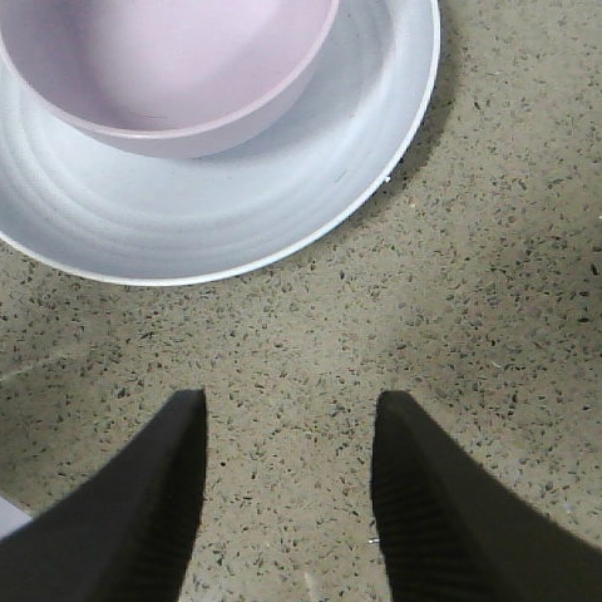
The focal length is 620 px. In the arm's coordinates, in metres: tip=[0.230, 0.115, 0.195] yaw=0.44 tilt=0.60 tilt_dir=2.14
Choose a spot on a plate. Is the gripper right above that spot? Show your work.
Plate: at (107, 213)
Where the gripper would land: (316, 434)
Gap right in the picture ≈ -0.089 m
Gap up in the picture ≈ 0.088 m
Picture right, in the arm's axes = (cos(yaw), sin(yaw)) = (cos(0.44), sin(0.44)) = (0.905, 0.426)
Picture up, in the arm's axes = (-sin(yaw), cos(yaw)) = (-0.426, 0.905)
Move = gap right × picture right + gap up × picture up = -0.089 × (0.905, 0.426) + 0.088 × (-0.426, 0.905) = (-0.118, 0.042) m
New position = tip + move = (0.230, 0.115) + (-0.118, 0.042) = (0.112, 0.157) m
Distance to move = √((-0.118)² + 0.042²) = 0.125 m
Lined up (within 0.02 m)? 0.125 ≥ 0.02, so no
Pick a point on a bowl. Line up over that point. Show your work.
Bowl: at (171, 78)
Where the gripper would land: (316, 434)
Gap right in the picture ≈ -0.067 m
Gap up in the picture ≈ 0.155 m
Picture right, in the arm's axes = (cos(yaw), sin(yaw)) = (cos(0.44), sin(0.44)) = (0.905, 0.426)
Picture up, in the arm's axes = (-sin(yaw), cos(yaw)) = (-0.426, 0.905)
Move = gap right × picture right + gap up × picture up = -0.067 × (0.905, 0.426) + 0.155 × (-0.426, 0.905) = (-0.127, 0.112) m
New position = tip + move = (0.230, 0.115) + (-0.127, 0.112) = (0.103, 0.227) m
Distance to move = √((-0.127)² + 0.112²) = 0.169 m
Already lined up (within 0.02 m)? 0.169 ≥ 0.02, so no
